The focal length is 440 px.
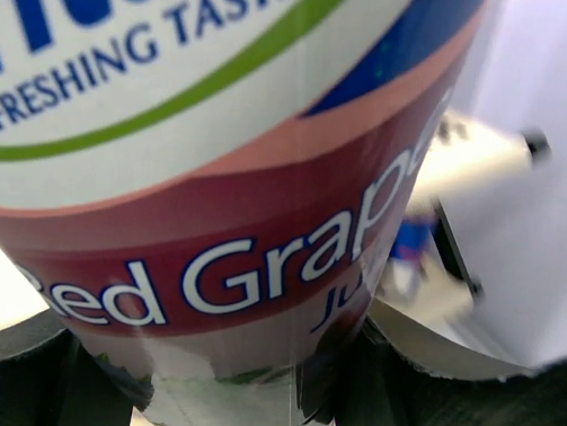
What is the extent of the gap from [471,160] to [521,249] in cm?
38.6

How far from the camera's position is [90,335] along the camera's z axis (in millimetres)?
73

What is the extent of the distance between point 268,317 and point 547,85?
680mm

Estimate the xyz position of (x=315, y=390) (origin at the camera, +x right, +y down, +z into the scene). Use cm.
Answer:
(0.7, 3.9, 9.7)

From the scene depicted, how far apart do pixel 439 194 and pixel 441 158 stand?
4.0 cm

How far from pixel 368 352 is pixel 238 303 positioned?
0.036 m

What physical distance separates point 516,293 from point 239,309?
0.796m

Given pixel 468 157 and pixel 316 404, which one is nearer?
pixel 316 404

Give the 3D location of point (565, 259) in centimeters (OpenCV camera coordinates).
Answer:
(40.5, 6.8, 65.5)

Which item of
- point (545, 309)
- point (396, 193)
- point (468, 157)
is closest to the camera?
point (396, 193)

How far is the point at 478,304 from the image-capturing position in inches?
32.63

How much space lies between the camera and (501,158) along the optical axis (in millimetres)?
416

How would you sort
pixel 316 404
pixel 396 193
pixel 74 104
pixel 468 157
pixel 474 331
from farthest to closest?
1. pixel 474 331
2. pixel 468 157
3. pixel 316 404
4. pixel 396 193
5. pixel 74 104

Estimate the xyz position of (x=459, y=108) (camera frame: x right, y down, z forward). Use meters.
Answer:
(0.276, -0.164, 0.711)

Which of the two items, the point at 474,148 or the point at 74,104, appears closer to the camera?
the point at 74,104

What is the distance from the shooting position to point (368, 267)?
0.238 feet

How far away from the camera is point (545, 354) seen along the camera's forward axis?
724 millimetres

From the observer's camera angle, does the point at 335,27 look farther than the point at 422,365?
No

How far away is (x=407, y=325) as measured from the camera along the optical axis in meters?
0.092

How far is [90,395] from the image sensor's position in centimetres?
8.8

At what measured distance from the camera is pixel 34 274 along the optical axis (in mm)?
61

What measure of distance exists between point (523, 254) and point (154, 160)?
0.780 metres

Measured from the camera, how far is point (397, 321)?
9.4cm
